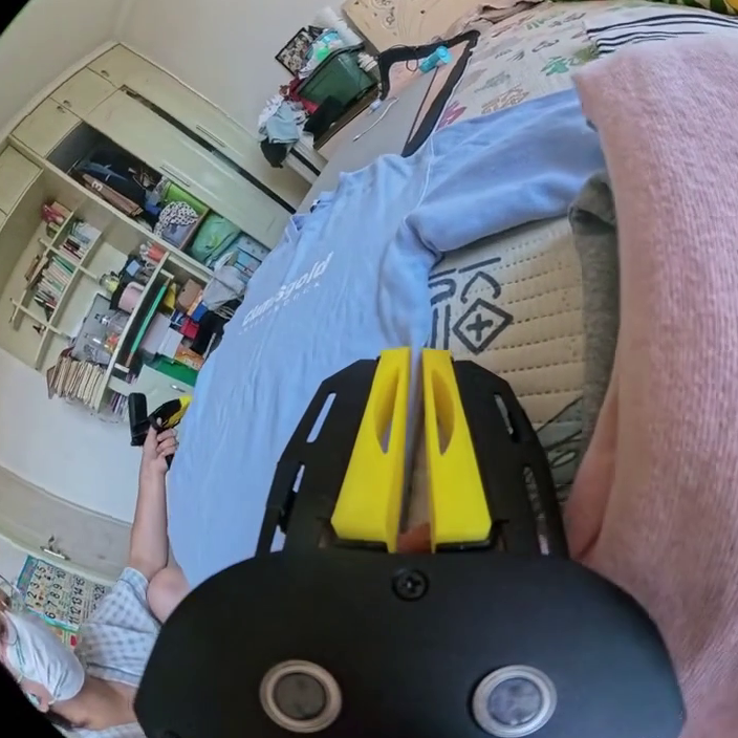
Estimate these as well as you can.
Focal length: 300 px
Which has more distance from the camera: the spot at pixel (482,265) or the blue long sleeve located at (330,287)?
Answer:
blue long sleeve located at (330,287)
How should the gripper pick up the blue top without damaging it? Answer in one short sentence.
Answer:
Pinch a fold of the fabric gently and lift it slowly so it doesn't stretch or snag.
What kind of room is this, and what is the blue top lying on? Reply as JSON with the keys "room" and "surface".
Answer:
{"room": "bedroom", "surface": "bed"}
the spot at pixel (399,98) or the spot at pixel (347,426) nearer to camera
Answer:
spot at pixel (347,426)
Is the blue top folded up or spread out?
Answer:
Spread out
